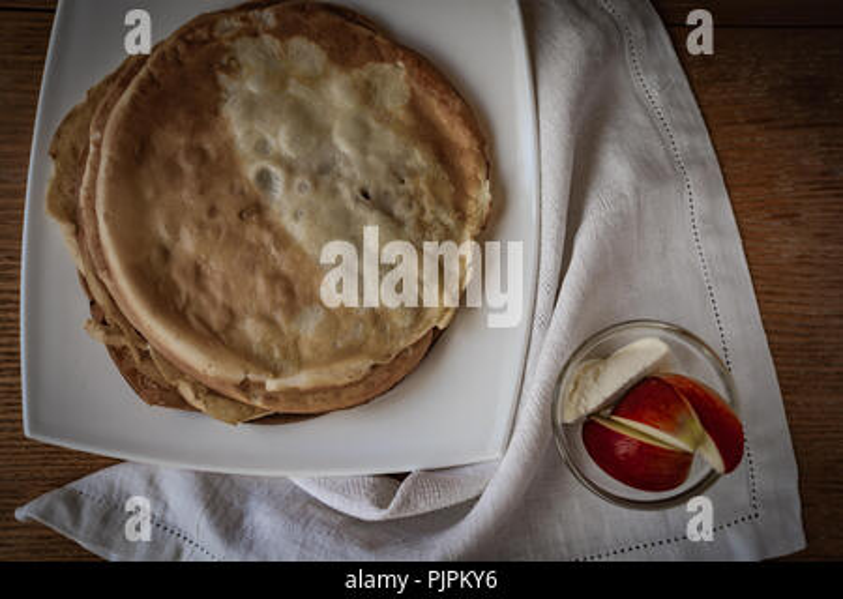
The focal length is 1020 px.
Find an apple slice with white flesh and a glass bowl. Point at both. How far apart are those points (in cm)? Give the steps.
Apple slice with white flesh: pixel (635, 455), depth ≈ 49.5 cm
Glass bowl: pixel (679, 364), depth ≈ 52.9 cm
Gap in the image plane ≈ 5.2 cm
Depth gap = 52.9 - 49.5 = 3.4 cm
Total distance = √(gap in the image plane² + depth gap²) = √(5.2² + 3.4²) = 6.2 cm
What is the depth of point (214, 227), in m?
0.510
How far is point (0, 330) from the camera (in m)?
0.554
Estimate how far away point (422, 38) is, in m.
0.553
